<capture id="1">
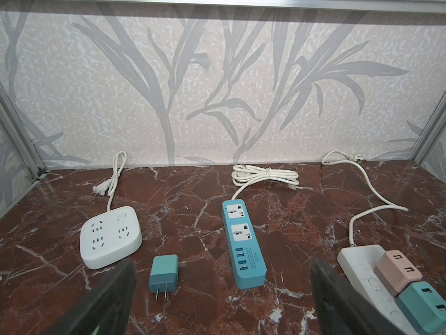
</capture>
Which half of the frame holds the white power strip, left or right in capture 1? right
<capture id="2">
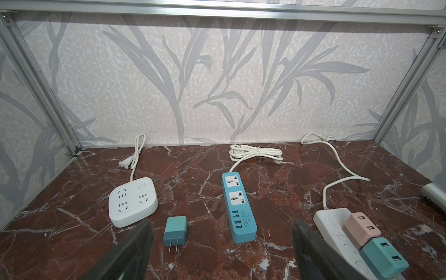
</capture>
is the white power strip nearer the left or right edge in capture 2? right
